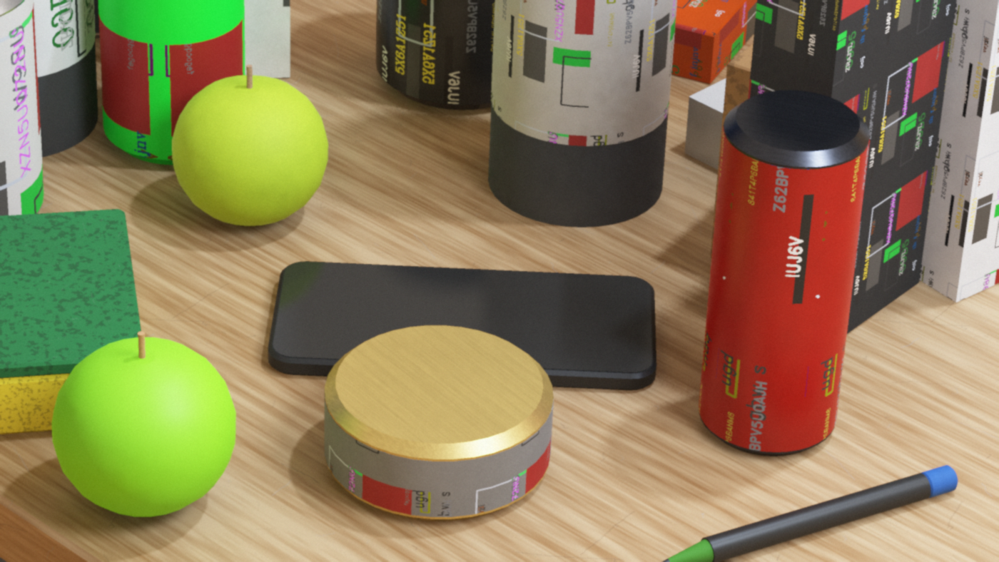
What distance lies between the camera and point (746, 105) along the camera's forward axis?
3.598 feet

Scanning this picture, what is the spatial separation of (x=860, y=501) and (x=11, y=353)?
320 mm

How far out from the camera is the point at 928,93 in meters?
1.188

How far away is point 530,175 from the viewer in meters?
1.270

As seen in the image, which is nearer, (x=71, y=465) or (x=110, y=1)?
(x=71, y=465)

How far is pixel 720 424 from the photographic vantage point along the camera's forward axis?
1140mm

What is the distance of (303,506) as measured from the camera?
3.625 feet

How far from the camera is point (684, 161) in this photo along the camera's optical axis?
1.326 metres

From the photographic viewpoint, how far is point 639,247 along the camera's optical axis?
126.5 cm

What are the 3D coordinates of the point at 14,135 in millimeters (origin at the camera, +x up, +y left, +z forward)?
(60, 198, 1227)

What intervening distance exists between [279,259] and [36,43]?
0.471 ft

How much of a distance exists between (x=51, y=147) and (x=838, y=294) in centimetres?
38.3

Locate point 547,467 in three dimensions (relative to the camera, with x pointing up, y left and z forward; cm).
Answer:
(-7.0, -1.8, 112.3)

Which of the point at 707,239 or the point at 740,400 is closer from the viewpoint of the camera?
the point at 740,400

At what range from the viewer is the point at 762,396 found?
1.123 metres

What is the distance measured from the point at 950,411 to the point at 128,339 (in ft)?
1.057

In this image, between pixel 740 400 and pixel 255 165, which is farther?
pixel 255 165
